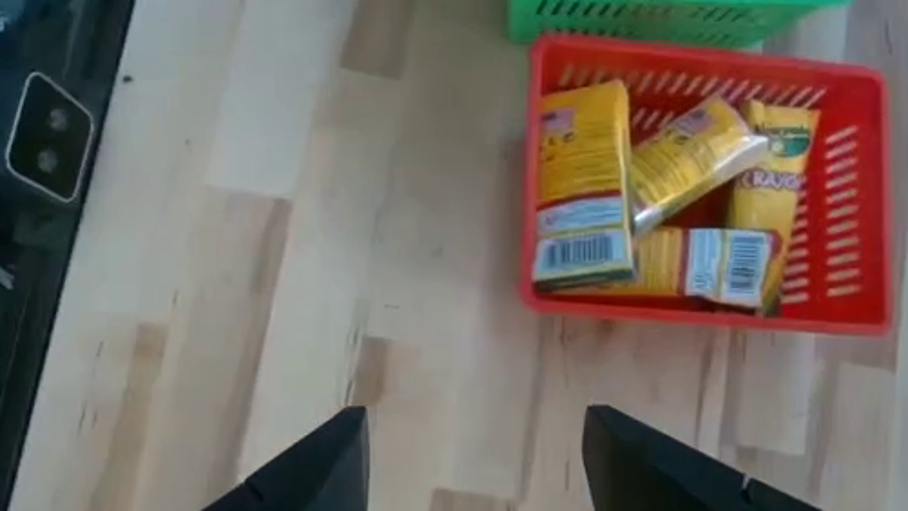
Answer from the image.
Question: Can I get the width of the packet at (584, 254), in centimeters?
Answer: 3.4 cm

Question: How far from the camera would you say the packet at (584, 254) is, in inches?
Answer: 8.5 in

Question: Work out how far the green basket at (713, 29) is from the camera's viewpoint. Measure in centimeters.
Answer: 26.3 cm

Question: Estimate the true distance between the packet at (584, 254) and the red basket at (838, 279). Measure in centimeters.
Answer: 12.5 cm

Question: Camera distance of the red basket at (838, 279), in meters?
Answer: 0.252 m

